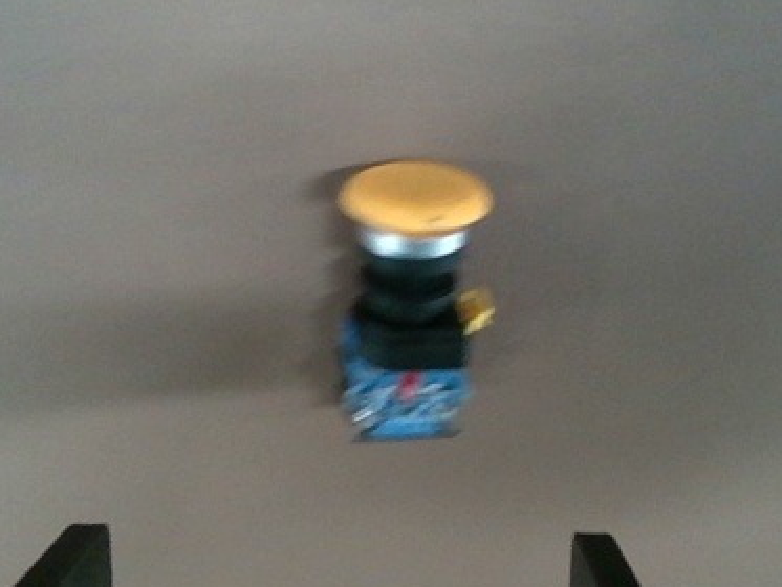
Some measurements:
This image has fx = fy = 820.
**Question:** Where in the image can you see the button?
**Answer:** 403,311

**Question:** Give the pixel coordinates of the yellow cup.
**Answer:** I don't see the yellow cup anywhere in the frame.

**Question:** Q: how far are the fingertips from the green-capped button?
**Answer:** I don't see any green-capped button in this image.

